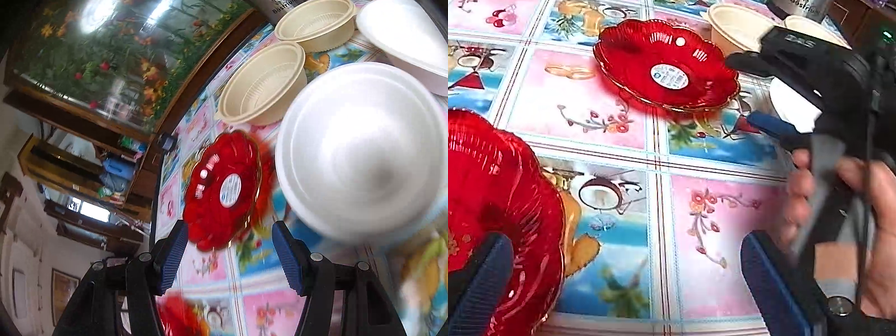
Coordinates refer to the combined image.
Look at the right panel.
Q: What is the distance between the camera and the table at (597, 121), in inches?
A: It's about 12.5 in away.
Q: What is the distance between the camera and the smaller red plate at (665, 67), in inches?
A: It's about 15.7 in away.
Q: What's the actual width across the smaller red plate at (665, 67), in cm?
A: 15.9 cm
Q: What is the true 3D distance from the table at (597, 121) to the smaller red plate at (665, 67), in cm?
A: Around 12.7 cm, point to point.
